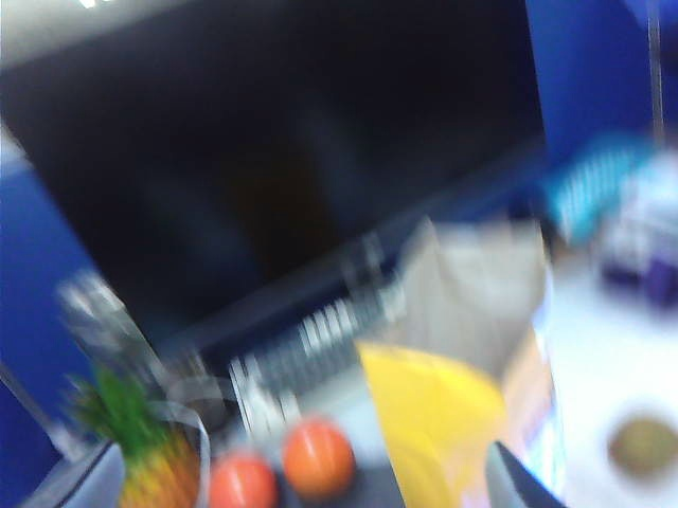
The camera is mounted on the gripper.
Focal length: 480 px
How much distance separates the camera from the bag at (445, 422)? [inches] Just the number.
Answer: 12.1
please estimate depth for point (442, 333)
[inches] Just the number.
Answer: 15.8
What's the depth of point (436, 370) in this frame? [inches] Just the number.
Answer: 11.5
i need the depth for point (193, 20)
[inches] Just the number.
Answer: 19.3
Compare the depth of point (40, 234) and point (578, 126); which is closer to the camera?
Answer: point (40, 234)
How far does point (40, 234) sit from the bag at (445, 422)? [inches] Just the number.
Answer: 23.0
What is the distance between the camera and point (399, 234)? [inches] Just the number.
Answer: 26.4
